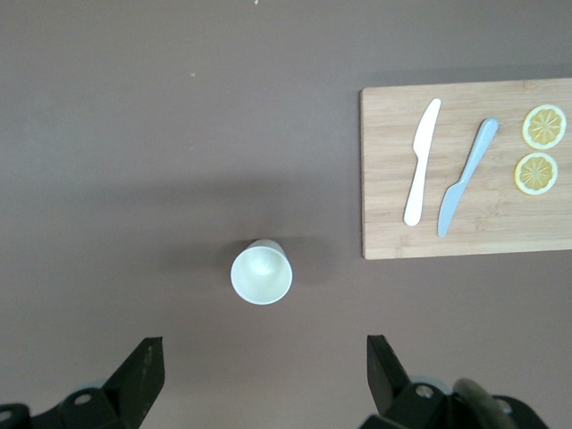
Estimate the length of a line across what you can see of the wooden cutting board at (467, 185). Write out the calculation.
Actual span ≈ 23.6 cm
Endpoints: (463, 83), (471, 253)
Span in pixels = √((471 − 463)² + (253 − 83)²) = 170 px
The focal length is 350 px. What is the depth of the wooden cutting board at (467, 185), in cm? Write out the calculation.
Depth = focal length × actual span ÷ span in pixels = 350 × 23.6 ÷ 170 = 48.6 cm
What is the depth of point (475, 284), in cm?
52.0
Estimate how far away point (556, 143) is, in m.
0.471
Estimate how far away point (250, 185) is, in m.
0.494
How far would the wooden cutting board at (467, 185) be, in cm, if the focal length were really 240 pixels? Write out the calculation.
Depth = focal length × actual span ÷ span in pixels = 240 × 23.6 ÷ 170 = 33.3 cm
